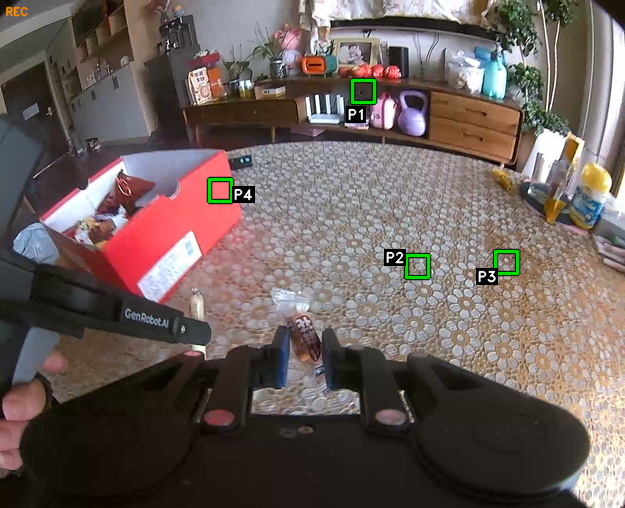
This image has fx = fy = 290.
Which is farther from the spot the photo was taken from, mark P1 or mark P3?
mark P1
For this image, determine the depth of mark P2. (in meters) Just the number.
0.319
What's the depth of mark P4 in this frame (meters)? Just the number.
0.368
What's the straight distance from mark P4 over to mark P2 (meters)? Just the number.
0.267
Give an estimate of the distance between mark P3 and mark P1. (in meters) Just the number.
1.779
